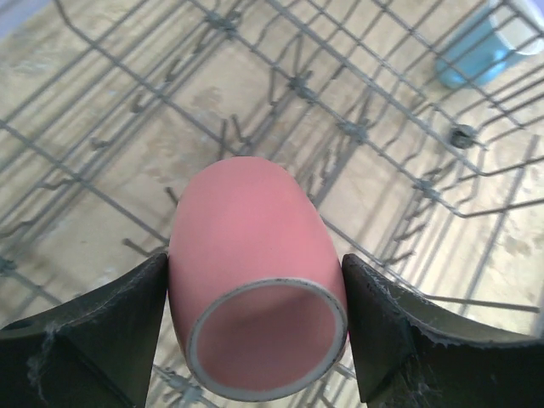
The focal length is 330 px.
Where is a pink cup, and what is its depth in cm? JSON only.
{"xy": [257, 297], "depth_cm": 12.3}
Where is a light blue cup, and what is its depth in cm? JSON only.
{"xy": [482, 61], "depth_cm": 39.3}
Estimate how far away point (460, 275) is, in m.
0.42
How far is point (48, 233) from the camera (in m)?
0.30
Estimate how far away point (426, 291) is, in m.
0.41
